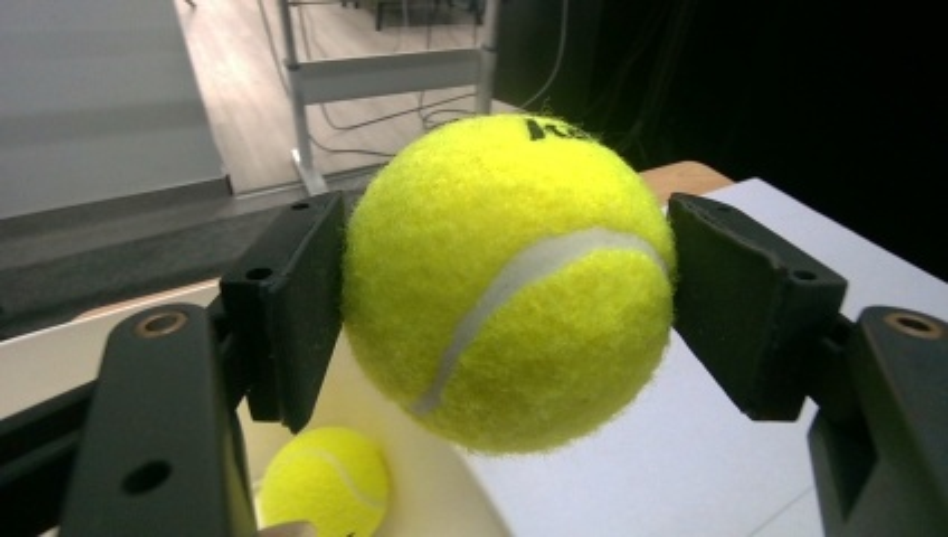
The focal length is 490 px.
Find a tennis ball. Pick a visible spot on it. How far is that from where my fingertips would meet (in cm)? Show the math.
Where the fingertips would meet: at (494, 247), depth ~ 10.8 cm
Tennis ball: at (508, 262), depth ~ 6.6 cm
Forward = object depth - fingertip depth = 6.6 - 10.8 = -4.2 cm
Right of the fingertips ~ 0.0 cm
Down from the fingertips ~ 0.4 cm
Total distance = sqrt(forward**2 + right**2 + down**2) = sqrt((-4.2)**2 + 0.0**2 + 0.4**2) = 4.2 cm
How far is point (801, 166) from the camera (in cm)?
126.8
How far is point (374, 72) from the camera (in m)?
1.725
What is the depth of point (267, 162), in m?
1.877
